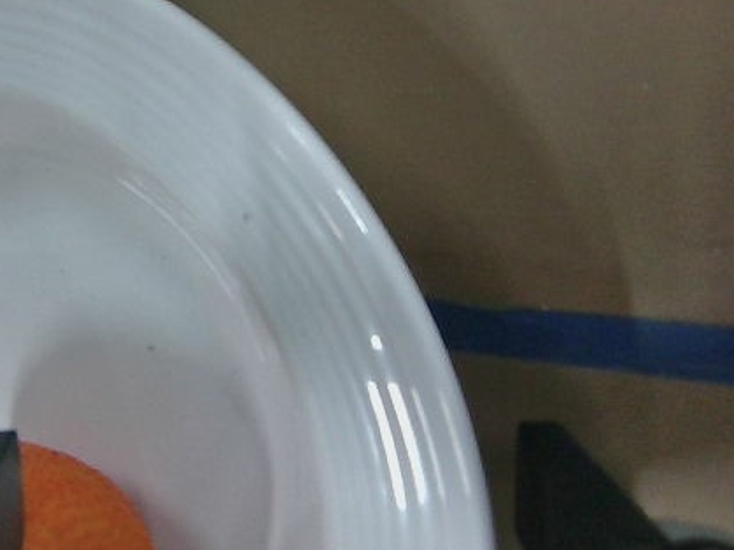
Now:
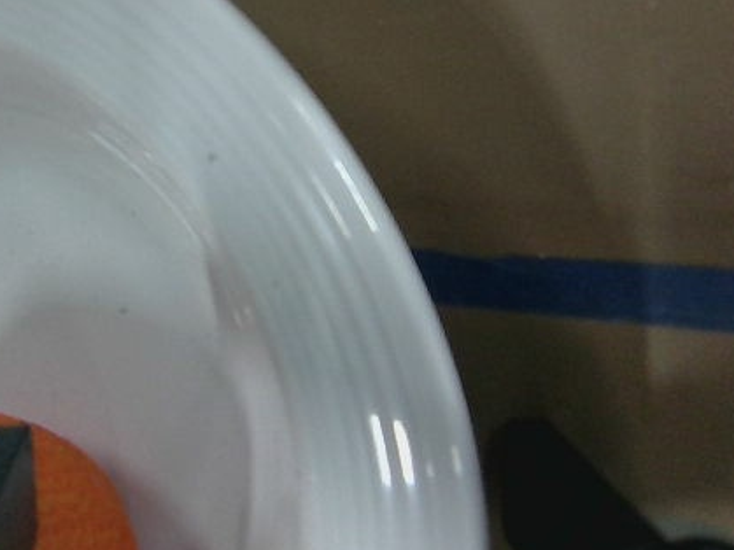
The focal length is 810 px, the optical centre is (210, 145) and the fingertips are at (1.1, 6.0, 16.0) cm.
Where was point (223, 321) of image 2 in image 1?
[248, 359]
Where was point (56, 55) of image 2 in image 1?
[96, 113]
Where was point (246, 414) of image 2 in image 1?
[268, 444]
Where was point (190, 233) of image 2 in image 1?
[217, 277]
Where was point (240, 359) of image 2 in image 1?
[263, 394]
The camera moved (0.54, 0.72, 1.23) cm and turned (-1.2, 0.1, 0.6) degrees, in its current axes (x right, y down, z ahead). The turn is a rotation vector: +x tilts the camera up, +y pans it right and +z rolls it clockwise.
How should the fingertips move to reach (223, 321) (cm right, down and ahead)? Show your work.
Match in image 1: (248, 359)
Lens distortion: small
Corrected for the turn = (248, 359) rotated by (1.2, -0.1, -0.6) degrees = (249, 341)
Parallax in x = 249 - 223 = 26 px
Pixels from centre = 249 - 210 = 39 px
Depth = (focal length * move right - pixels from centre * move ahead) / parallax = (810 * 0.54 - 39 * 1.23) / 26 = (437.4 - 47.97) / 26 = 389.43 / 26 = 15.0 cm
Right of the camera = (x - centre x) * depth / focal length = (223 - 210) * 15.0 / 810 = 0.2 cm
Down from the camera = (y - centre y) * depth / focal length = (321 - 145) * 15.0 / 810 = 3.3 cm
Offset = (right, down, depth) - fingertips = (0.2, 3.3, 15.0) - (1.1, 6.0, 16.0) = (-0.9, -2.7, -1.0) cm
Would the fingertips close on that exact spot? no
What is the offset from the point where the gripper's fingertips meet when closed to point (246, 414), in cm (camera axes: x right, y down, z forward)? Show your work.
Match in image 1: (268, 444)
Lens distortion: small
Corrected for the turn = (268, 444) rotated by (1.2, -0.1, -0.6) degrees = (269, 424)
Parallax in x = 269 - 246 = 23 px
Pixels from centre = 269 - 210 = 59 px
Depth = (focal length * move right - pixels from centre * move ahead) / parallax = (810 * 0.54 - 59 * 1.23) / 23 = (437.4 - 72.57) / 23 = 364.83 / 23 = 15.9 cm
Right of the camera = (x - centre x) * depth / focal length = (246 - 210) * 15.9 / 810 = 0.7 cm
Down from the camera = (y - centre y) * depth / focal length = (414 - 145) * 15.9 / 810 = 5.3 cm
Offset = (right, down, depth) - fingertips = (0.7, 5.3, 15.9) - (1.1, 6.0, 16.0) = (-0.4, -0.7, -0.1) cm
Would the fingertips close on that exact spot? yes
